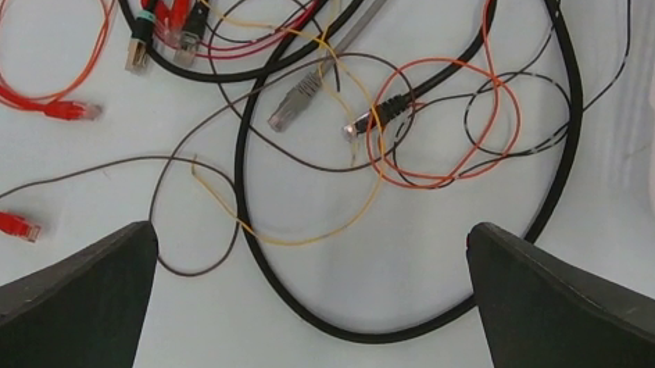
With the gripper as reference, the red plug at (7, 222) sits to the left.
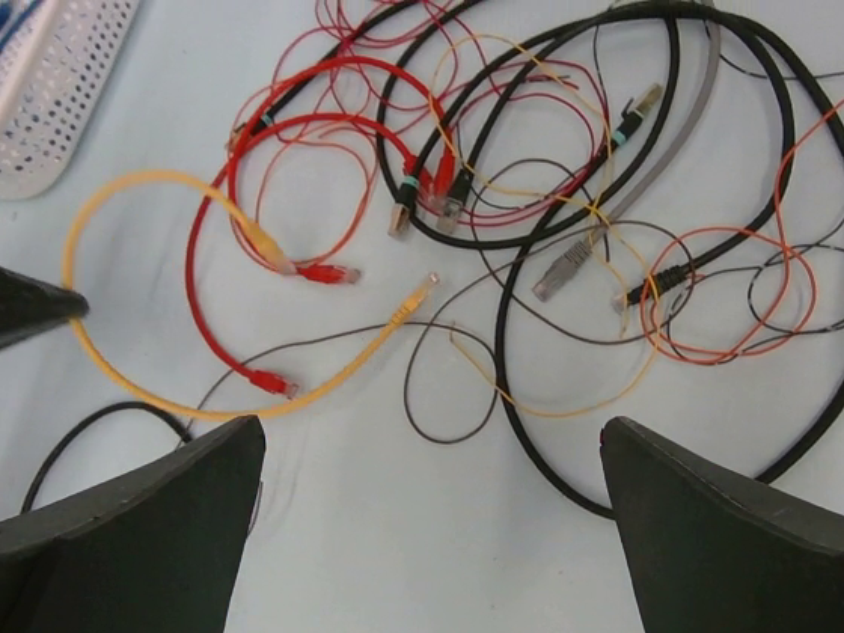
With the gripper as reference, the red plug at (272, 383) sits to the left.
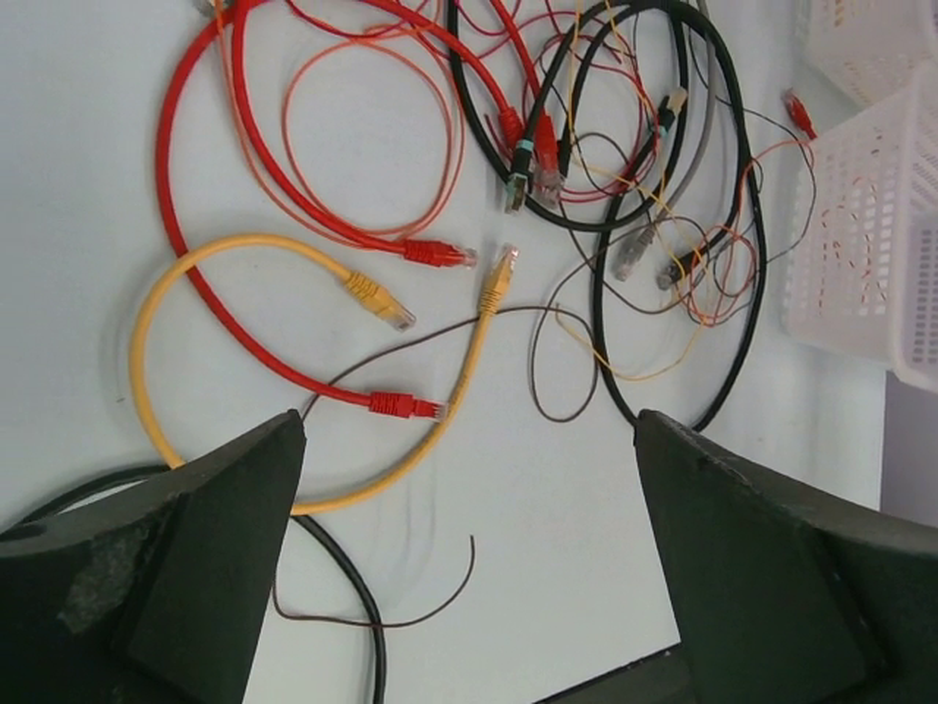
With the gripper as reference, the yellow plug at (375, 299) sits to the left.
